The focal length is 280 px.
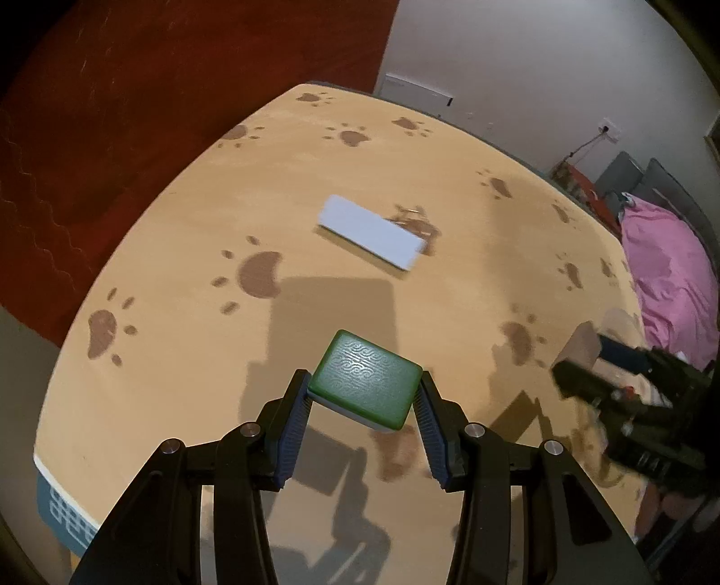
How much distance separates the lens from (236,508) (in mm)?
44

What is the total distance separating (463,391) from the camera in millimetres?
204

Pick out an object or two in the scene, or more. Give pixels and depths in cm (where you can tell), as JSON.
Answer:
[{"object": "metal ring", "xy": [411, 215]}, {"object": "white block", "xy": [371, 232], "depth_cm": 22.6}, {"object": "table", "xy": [180, 269], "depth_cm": 19.7}, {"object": "green tile", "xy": [366, 377], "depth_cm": 10.1}, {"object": "slab", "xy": [583, 344], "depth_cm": 14.7}]

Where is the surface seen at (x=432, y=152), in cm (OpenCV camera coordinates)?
(10.1, -21.4, 33.7)

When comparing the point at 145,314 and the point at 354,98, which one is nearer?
the point at 145,314

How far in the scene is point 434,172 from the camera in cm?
31.5

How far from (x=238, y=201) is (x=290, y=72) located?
13.39 inches

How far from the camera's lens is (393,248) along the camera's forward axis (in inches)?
8.87

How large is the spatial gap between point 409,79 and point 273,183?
1.52 metres

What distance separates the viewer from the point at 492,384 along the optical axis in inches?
8.29

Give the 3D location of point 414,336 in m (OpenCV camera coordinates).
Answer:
(0.043, 0.025, 0.215)

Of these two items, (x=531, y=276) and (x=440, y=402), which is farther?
(x=531, y=276)

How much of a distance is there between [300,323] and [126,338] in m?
0.15

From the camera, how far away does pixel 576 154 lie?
1122 mm

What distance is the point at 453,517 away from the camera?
158 mm

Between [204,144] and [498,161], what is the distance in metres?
0.45

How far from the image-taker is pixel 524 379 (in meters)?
0.22

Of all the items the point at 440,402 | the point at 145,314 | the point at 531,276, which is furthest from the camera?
the point at 531,276
